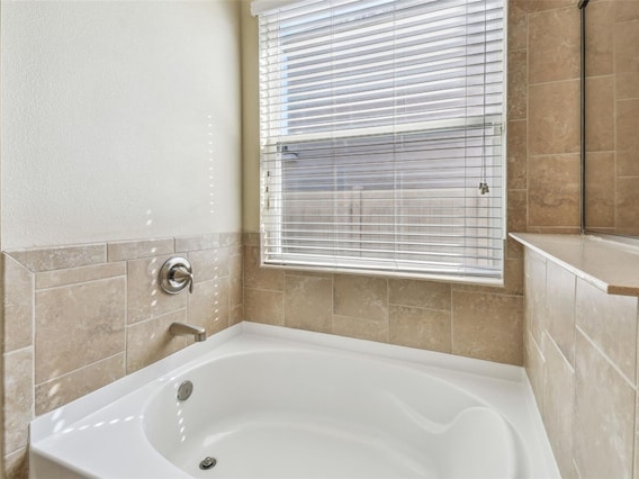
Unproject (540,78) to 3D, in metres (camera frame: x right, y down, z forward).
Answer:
(0.86, -0.63, 1.31)

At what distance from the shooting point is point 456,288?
1466 mm

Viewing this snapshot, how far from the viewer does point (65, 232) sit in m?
1.09

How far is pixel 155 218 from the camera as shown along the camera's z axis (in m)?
1.39

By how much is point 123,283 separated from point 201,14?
127 cm

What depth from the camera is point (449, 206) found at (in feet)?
4.86

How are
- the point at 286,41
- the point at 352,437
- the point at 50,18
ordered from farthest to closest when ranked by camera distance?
the point at 286,41 → the point at 352,437 → the point at 50,18

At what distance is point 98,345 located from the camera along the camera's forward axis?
118cm

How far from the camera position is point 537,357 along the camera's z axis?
109cm

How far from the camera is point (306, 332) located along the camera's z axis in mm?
1772

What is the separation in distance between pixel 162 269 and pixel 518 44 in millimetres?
1685

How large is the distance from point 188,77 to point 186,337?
3.83 ft

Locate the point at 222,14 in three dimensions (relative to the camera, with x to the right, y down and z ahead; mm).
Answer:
(-487, -1134, 1727)

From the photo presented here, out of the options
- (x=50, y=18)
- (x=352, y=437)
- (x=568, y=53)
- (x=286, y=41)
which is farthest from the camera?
(x=286, y=41)

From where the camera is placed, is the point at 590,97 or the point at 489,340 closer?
the point at 590,97

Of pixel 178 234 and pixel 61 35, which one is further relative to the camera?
pixel 178 234

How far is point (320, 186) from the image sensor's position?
5.70 feet

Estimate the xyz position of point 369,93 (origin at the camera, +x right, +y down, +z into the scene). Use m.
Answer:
(0.24, -0.68, 1.59)

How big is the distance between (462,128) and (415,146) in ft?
0.68

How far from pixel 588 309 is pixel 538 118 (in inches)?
39.2

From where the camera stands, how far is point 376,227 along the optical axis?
5.31ft

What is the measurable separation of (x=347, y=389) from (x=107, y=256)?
1123 millimetres

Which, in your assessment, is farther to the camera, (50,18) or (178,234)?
(178,234)
